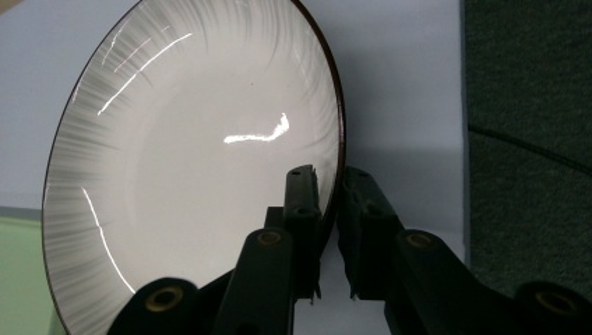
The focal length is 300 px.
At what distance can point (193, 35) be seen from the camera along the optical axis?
0.167m

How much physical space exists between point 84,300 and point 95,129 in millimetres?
98

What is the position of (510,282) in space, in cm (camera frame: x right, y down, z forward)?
(44.5, 23.9, 62.4)

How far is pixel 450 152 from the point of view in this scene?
0.108 meters

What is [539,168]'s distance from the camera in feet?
2.062

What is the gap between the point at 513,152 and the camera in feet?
2.146

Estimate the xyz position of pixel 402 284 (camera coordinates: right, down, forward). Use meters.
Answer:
(0.022, 0.024, 0.061)

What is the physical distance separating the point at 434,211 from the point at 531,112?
718mm

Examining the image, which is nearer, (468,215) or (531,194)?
(468,215)

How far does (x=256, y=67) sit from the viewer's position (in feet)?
0.482

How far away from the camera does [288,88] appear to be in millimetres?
128

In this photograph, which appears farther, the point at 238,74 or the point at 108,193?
the point at 108,193

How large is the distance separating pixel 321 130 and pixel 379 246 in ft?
0.172

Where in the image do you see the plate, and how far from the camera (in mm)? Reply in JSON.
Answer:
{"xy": [210, 140], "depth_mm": 166}

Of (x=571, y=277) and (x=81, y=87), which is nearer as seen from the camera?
(x=81, y=87)

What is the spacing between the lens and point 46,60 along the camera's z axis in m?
0.284

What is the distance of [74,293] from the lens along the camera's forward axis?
148mm

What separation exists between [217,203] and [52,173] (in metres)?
0.105
